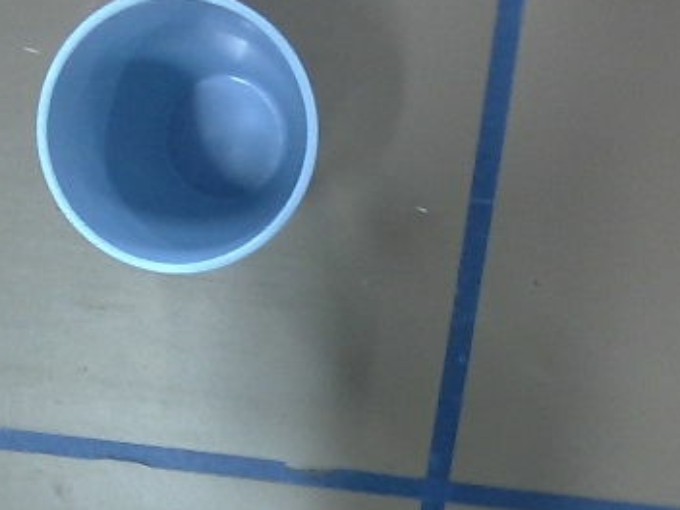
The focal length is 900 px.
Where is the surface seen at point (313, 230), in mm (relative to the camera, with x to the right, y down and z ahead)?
(-10, -9, 356)

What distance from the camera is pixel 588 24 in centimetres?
34.6

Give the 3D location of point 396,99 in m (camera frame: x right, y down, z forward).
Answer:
(0.021, -0.058, 0.350)

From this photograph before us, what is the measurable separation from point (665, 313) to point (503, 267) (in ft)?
0.21

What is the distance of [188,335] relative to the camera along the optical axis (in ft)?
1.19

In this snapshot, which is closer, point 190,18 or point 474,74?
point 190,18

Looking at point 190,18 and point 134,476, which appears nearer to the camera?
point 190,18

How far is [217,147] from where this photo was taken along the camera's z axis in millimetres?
351

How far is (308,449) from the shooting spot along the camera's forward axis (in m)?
0.37

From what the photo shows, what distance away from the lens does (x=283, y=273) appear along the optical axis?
1.175ft

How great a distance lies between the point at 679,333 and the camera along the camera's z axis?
0.36 meters

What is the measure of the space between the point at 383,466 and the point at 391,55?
0.16m

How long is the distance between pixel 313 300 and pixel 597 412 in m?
0.12

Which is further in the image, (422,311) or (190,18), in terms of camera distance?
(422,311)

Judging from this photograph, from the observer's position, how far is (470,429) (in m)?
0.36

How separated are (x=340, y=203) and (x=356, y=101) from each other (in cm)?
3.9

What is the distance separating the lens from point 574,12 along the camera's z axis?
345 mm

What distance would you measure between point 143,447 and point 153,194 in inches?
4.40

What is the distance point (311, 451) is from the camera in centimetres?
36.7

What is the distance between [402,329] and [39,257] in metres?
0.15

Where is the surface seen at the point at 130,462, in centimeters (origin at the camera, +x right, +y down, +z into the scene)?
(-8.8, 8.7, 36.8)
